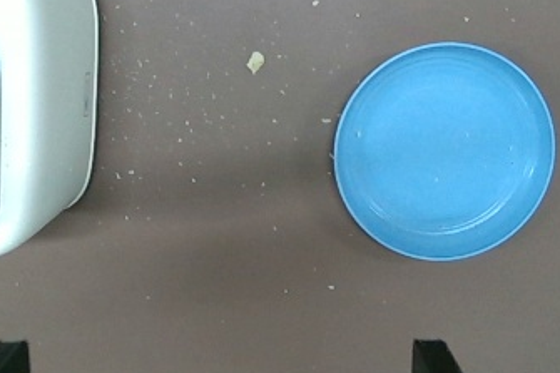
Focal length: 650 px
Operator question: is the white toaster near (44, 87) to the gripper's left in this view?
yep
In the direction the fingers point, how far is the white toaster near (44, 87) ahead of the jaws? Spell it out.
twenty-nine centimetres
